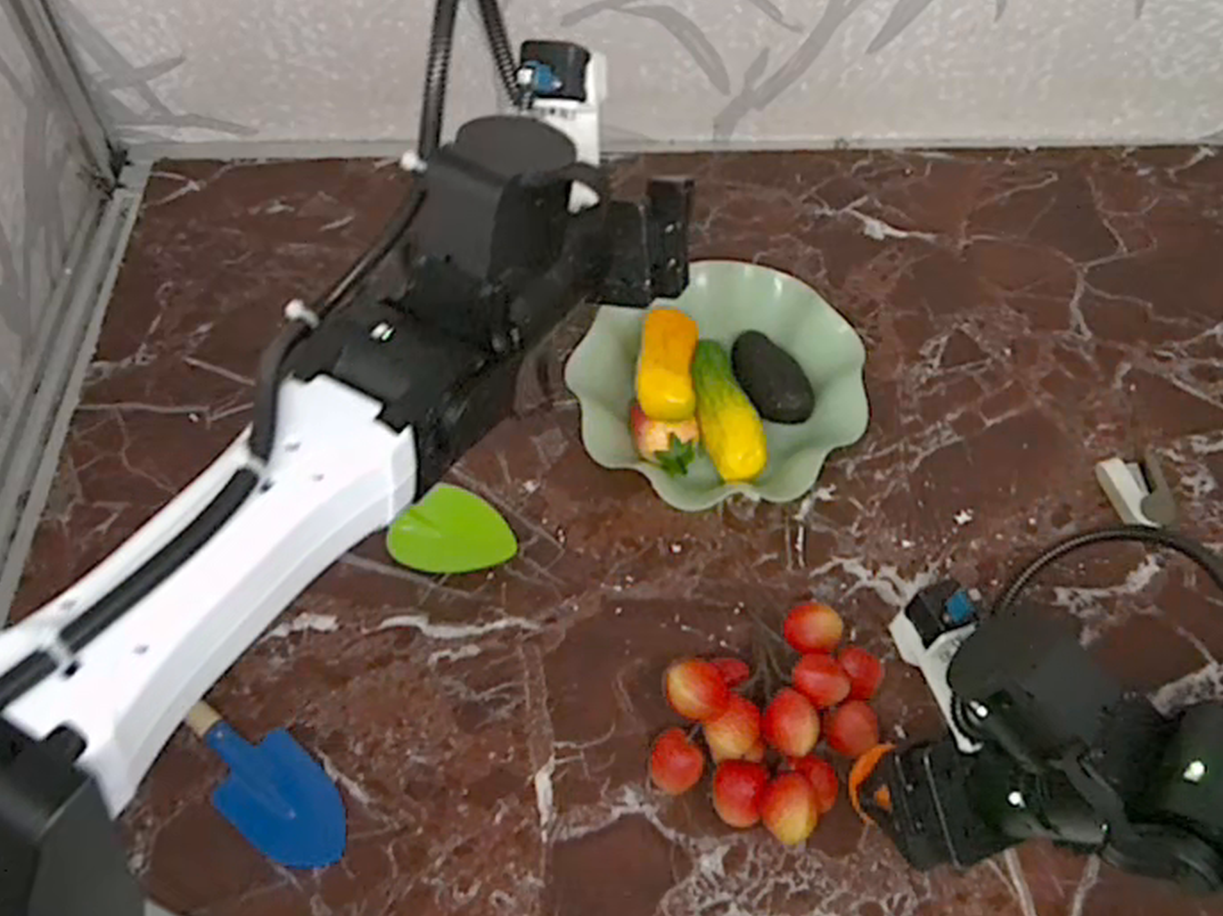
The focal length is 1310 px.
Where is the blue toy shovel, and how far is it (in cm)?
(273, 785), 86.0 cm
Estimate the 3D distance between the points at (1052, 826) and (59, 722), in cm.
50.0
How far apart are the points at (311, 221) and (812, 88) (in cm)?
47.7
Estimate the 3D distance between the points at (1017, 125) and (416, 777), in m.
0.801
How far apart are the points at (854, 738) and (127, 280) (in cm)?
72.1
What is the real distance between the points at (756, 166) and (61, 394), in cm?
63.6
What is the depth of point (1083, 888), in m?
0.830
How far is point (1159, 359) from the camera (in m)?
1.098
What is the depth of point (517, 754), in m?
0.882
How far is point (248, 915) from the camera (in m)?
0.821
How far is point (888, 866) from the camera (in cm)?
83.7
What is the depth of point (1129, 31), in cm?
119.3
